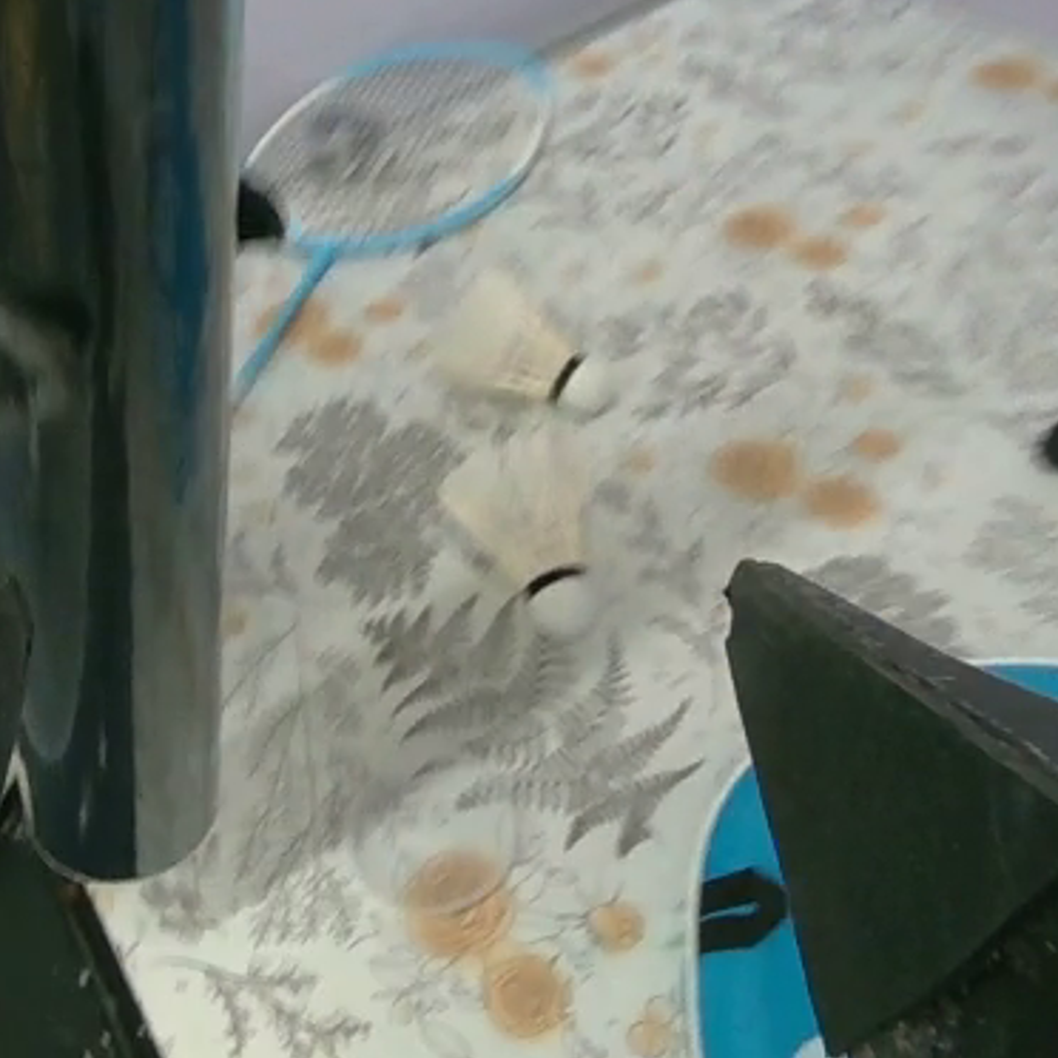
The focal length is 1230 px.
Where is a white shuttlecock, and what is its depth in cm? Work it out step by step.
Location: (516, 493)
Edges: (490, 450), (590, 584)
Size in pixels = sqrt((590 - 490)**2 + (584 - 450)**2) = 167 px
Actual size ~ 6.9 cm
Depth = focal length * actual size / size in pixels = 1230 * 6.9 / 167 = 50.8 cm
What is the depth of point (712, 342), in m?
0.619
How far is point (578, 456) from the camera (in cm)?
58.4
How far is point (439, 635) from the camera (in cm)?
52.7
